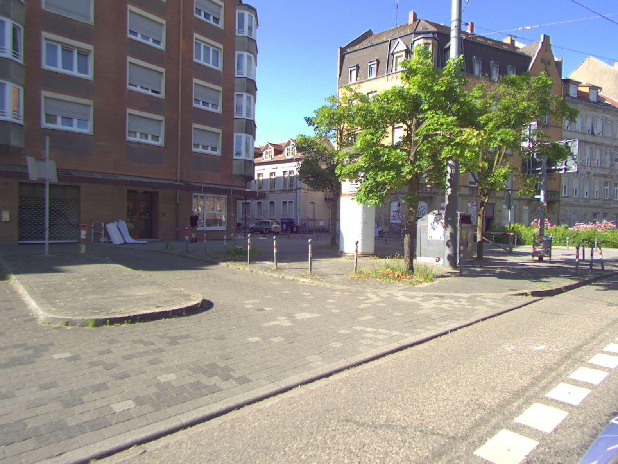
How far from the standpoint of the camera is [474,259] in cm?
1439

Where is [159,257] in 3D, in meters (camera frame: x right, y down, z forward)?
(-5.46, 0.89, 14.25)

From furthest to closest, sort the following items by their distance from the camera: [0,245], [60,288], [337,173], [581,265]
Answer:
[0,245] > [581,265] > [337,173] > [60,288]

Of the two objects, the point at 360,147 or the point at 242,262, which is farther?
the point at 242,262

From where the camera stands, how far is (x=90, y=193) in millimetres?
20063

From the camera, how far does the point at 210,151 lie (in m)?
25.2

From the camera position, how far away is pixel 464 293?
8.40 metres

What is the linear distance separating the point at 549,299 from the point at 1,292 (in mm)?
10968

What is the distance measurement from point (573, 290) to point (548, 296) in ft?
4.67

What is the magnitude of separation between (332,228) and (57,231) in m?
15.7

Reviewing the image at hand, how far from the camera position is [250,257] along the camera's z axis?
12.7m

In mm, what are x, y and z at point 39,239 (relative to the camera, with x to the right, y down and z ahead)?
(-13163, 337, 19097)

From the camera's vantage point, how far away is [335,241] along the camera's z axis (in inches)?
773

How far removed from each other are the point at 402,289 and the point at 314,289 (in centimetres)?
199

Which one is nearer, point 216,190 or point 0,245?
point 0,245

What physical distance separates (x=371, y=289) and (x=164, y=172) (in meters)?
17.7

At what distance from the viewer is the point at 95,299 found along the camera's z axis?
6.57 meters

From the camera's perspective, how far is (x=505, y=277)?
10.4 m

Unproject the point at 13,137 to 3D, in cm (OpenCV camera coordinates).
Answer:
(-1325, -407, 1748)

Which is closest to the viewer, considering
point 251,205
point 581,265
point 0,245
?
point 581,265

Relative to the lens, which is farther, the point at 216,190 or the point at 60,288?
the point at 216,190

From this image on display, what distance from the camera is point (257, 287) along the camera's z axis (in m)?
8.73

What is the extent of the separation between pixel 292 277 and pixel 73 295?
489 cm
